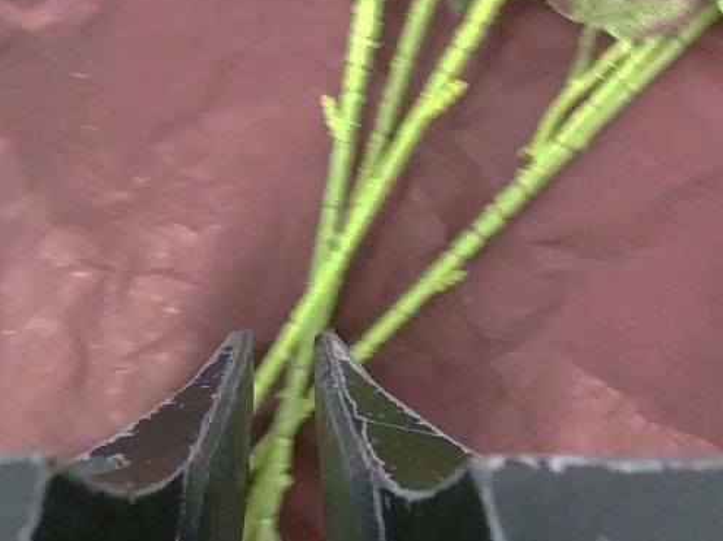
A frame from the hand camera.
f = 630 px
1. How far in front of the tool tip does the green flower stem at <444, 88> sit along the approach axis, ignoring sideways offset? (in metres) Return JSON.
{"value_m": 0.090}
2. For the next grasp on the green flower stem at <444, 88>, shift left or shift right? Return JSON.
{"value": "right"}
